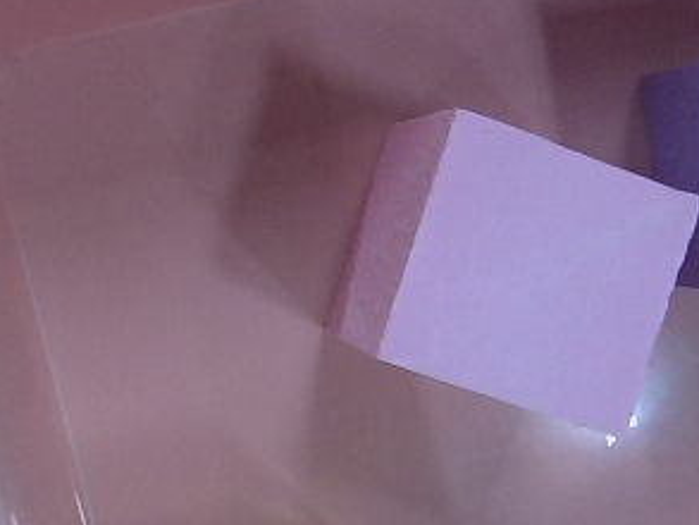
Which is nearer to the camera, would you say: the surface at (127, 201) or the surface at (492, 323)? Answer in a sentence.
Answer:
Depth-wise, of the surface at (127, 201) and the surface at (492, 323), the nearer is the surface at (492, 323).
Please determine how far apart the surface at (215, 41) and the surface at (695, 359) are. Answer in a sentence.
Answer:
The segment joining the surface at (215, 41) and the surface at (695, 359) has a length of 6.5 inches.
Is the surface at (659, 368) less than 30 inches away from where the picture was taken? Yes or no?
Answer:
yes
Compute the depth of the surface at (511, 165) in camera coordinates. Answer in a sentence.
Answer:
The surface at (511, 165) lies at roughly 10.6 inches from the camera.
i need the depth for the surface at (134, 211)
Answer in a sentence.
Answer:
From the lens, the surface at (134, 211) is about 12.5 inches away.
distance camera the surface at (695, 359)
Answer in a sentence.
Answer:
The surface at (695, 359) is at a depth of 13.5 inches.
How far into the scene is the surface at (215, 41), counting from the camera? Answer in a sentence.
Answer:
Seen from the camera, the surface at (215, 41) lies at a depth of 12.5 inches.
